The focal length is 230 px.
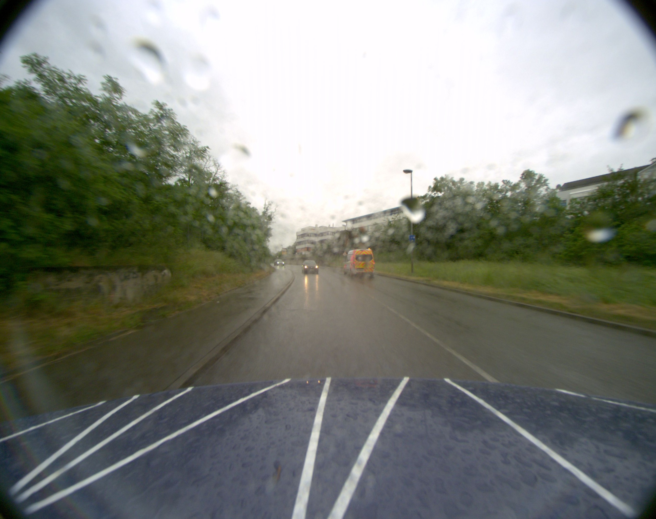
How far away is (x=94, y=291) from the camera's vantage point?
17.2 feet

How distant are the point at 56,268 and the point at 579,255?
977 inches

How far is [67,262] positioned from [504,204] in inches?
1387

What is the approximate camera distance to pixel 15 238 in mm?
4327

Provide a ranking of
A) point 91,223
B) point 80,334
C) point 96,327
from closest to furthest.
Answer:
point 80,334 < point 96,327 < point 91,223

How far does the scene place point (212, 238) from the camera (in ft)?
53.0

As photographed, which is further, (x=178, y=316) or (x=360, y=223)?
(x=360, y=223)

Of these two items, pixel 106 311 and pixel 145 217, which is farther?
pixel 145 217

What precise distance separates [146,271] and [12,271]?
308 cm

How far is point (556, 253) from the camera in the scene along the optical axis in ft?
60.5

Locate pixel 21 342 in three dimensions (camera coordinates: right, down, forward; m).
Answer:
(-4.89, 1.27, 3.65)

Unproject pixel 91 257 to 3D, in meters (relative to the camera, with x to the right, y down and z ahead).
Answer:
(-6.27, -0.13, 6.08)

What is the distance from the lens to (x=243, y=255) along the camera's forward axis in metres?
16.1

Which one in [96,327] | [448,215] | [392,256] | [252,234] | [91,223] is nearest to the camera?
[96,327]

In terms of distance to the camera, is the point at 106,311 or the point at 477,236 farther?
the point at 477,236

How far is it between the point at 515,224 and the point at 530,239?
2352mm

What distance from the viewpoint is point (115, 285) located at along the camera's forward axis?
5.97 m

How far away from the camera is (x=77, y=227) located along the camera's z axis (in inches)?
216

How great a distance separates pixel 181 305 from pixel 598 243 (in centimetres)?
2373

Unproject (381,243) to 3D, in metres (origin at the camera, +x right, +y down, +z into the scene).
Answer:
(10.13, -3.50, 44.53)

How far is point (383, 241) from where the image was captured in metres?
45.2

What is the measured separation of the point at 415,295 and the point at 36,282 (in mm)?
10729

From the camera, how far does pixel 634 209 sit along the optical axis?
17.8 m
